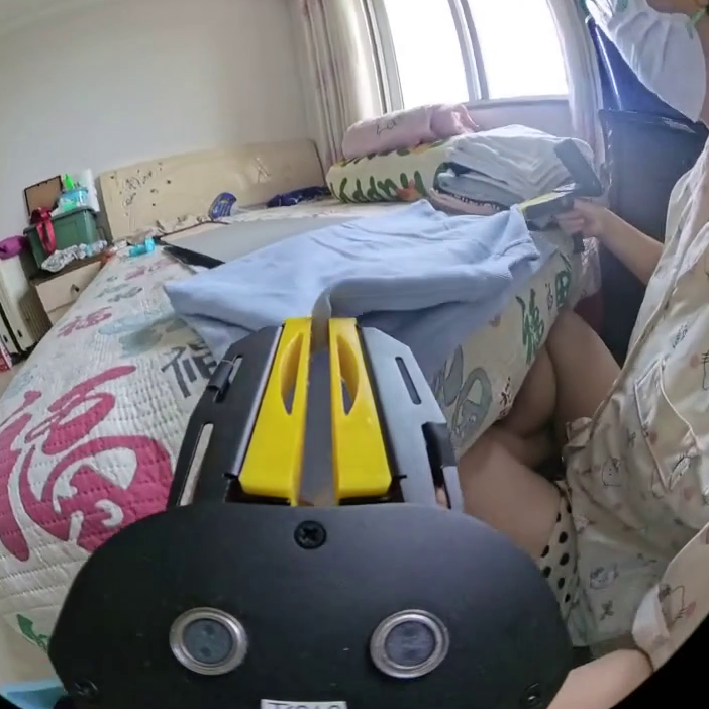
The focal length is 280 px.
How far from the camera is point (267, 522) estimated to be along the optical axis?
0.169ft

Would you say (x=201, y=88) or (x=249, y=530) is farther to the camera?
(x=201, y=88)

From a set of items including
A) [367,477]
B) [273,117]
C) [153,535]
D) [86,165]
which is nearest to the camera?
[153,535]

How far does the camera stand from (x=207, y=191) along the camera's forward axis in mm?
2159

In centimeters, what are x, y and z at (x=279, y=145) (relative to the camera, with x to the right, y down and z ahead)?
(-76.8, -223.8, 243.4)

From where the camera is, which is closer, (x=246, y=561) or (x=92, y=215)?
(x=246, y=561)

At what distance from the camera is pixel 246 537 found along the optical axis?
0.05 metres

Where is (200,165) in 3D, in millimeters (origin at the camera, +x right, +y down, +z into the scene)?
(-1444, -1780, 2021)

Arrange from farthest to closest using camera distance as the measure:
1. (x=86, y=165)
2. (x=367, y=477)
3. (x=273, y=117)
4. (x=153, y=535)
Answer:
1. (x=273, y=117)
2. (x=86, y=165)
3. (x=367, y=477)
4. (x=153, y=535)

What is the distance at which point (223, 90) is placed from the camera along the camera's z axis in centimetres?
181.5

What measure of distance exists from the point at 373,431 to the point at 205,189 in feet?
9.68

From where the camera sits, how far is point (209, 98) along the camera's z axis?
177.7 cm

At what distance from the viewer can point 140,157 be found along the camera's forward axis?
164.3cm

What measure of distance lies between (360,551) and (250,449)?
3.8 centimetres

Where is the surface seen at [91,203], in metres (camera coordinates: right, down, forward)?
(-2.183, -1.192, 1.450)

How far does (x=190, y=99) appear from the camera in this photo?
167.2 cm

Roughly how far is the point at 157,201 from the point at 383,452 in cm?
289.9

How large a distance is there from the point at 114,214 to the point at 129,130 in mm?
829

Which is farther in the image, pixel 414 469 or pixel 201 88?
pixel 201 88

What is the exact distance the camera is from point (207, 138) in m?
1.96

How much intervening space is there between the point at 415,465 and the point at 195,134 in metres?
3.15

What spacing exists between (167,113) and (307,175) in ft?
5.53

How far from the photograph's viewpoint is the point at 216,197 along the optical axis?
88.23 inches
